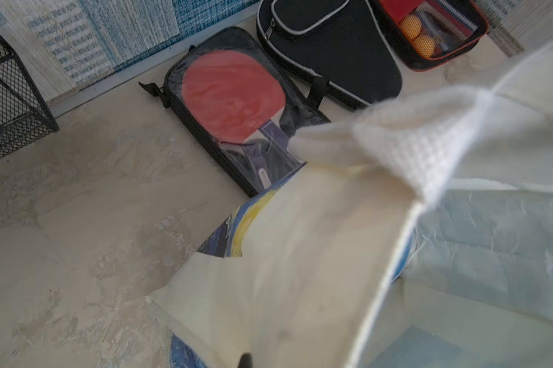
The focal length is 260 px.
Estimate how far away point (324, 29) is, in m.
0.44
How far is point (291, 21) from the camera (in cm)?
43.0
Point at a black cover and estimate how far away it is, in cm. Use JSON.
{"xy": [337, 49], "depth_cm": 43.2}
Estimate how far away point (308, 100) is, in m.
0.43
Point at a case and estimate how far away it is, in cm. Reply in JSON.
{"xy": [234, 99], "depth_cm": 40.7}
